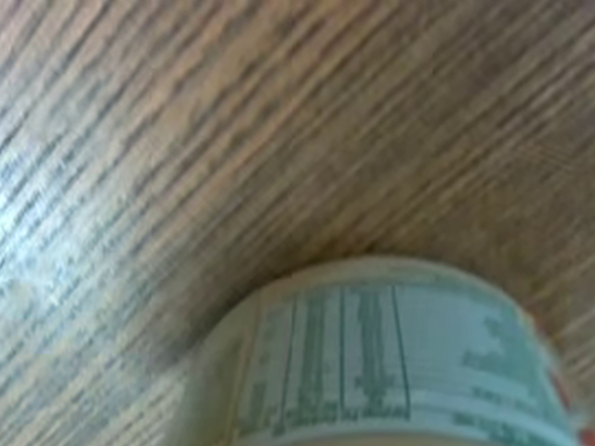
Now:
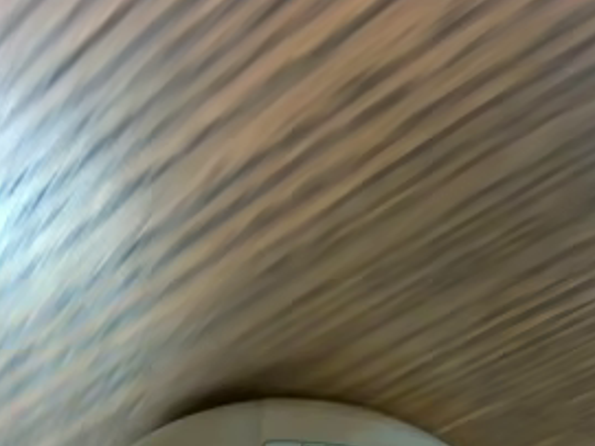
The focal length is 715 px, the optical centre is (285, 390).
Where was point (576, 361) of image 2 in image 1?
[496, 214]
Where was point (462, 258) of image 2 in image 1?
[390, 145]
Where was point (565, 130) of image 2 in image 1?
[444, 30]
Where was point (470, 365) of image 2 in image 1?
[415, 232]
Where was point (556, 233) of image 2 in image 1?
[457, 112]
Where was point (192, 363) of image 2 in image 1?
[202, 268]
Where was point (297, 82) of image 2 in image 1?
[242, 31]
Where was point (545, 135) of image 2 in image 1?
[431, 37]
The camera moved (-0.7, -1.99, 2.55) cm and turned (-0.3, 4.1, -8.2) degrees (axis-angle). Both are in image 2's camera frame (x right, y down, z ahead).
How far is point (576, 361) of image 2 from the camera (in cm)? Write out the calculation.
Same point in image 1: (496, 214)
Lens distortion: small
Corrected for the turn = (496, 214) rotated by (0.3, -4.1, 8.2) degrees = (464, 241)
Parallax in y = 241 - 361 = -120 px
Pixels from centre = 241 - 390 = -149 px
Depth = (focal length × move down - pixels from centre × move ahead) / parallax = (715 × (-1.99) - (-149) × 2.55) / (-120) = (-1422.85 - (-379.95)) / (-120) = -1042.9 / (-120) = 8.7 cm
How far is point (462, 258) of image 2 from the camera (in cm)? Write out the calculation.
Same point in image 1: (390, 145)
Lens distortion: small
Corrected for the turn = (390, 145) rotated by (0.3, -4.1, 8.2) degrees = (372, 157)
Parallax in y = 157 - 258 = -101 px
Pixels from centre = 157 - 390 = -233 px
Depth = (focal length × move down - pixels from centre × move ahead) / parallax = (715 × (-1.99) - (-233) × 2.55) / (-101) = (-1422.85 - (-594.15)) / (-101) = -828.7 / (-101) = 8.2 cm
